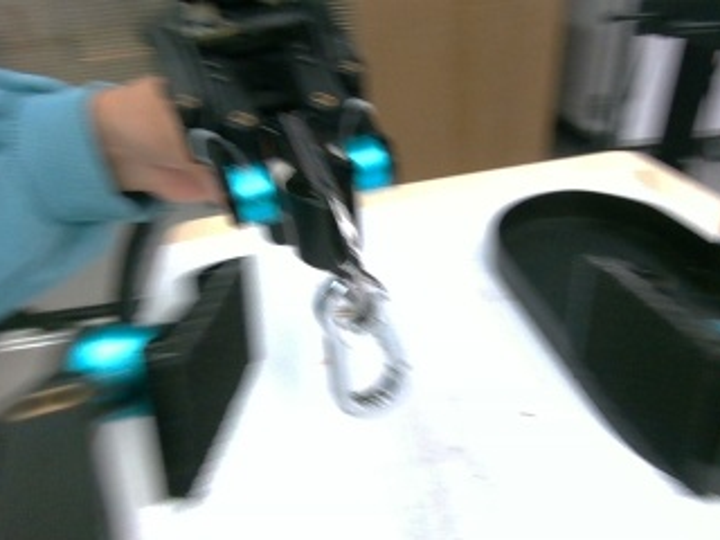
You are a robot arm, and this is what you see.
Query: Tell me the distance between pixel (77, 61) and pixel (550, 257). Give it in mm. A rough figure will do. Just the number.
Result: 2295
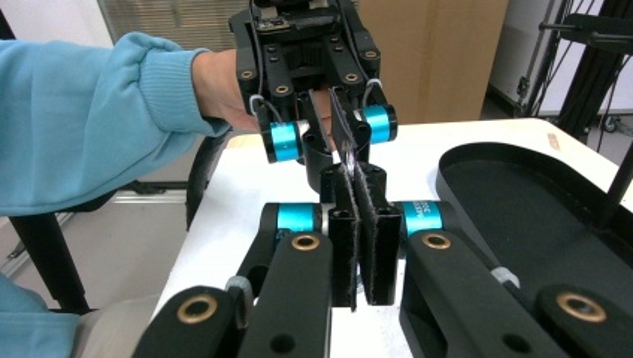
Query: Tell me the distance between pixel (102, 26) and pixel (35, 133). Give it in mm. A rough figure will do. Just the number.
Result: 2488
